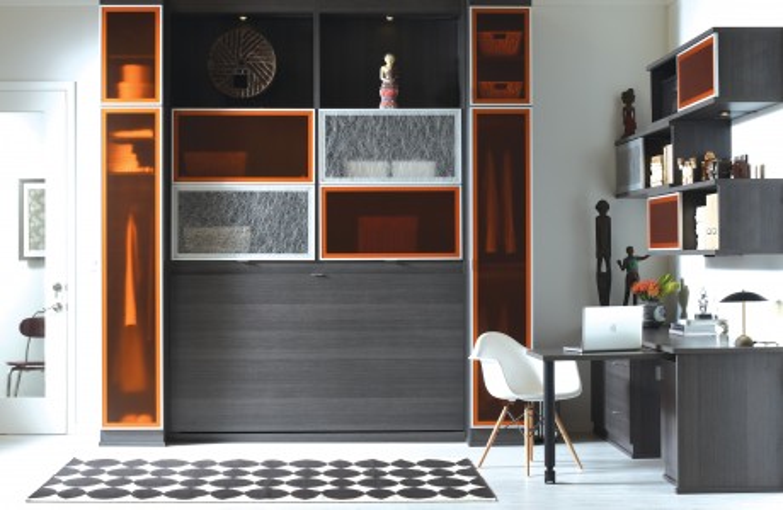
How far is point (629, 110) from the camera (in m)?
7.22
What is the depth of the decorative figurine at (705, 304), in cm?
625.0
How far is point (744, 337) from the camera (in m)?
5.45
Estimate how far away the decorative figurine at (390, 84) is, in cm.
693.8
